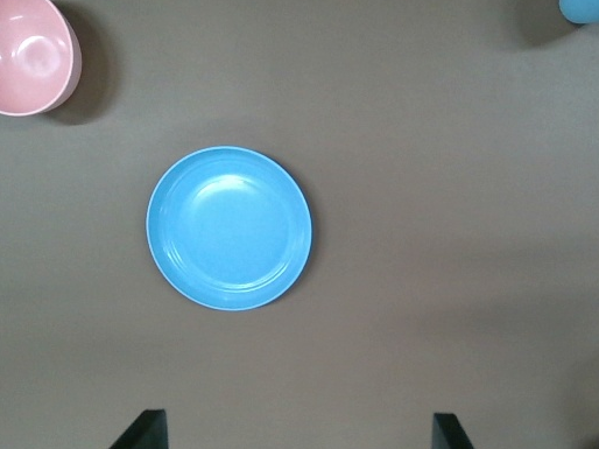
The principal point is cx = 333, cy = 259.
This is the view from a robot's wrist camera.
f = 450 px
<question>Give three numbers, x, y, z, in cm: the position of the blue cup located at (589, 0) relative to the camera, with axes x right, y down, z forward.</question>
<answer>[25.7, -26.1, 44.9]</answer>
